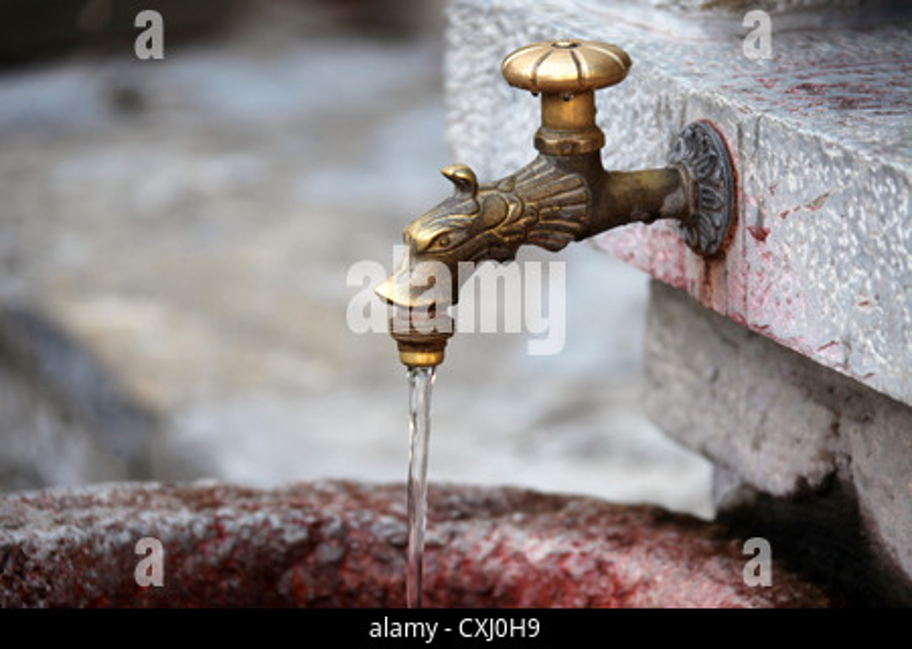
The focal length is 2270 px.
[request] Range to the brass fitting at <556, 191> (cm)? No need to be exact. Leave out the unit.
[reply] 85
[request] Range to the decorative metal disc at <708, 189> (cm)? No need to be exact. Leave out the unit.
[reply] 85
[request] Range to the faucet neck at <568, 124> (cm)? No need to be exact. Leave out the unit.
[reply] 85
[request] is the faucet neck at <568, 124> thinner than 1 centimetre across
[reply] No.
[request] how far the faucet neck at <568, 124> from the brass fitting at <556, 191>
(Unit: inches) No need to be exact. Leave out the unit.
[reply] 1
